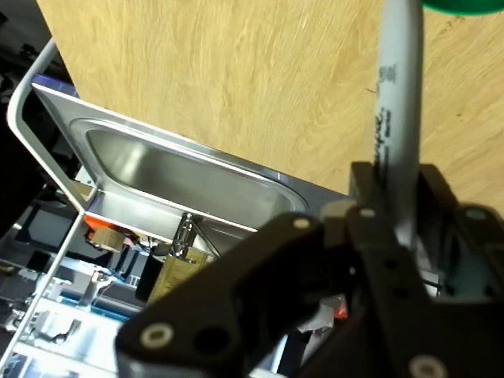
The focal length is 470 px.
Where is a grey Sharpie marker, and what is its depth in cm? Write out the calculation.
Pixel: (397, 119)
Endpoints: (375, 116), (420, 118)
Size in pixels = sqrt((420 - 375)**2 + (118 - 116)**2) = 45 px
Physical size ~ 1.5 cm
Distance = focal length * physical size / size in pixels = 470 * 1.5 / 45 = 15.7 cm
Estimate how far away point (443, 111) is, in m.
0.465
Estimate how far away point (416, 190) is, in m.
0.156
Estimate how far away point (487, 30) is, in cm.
36.0
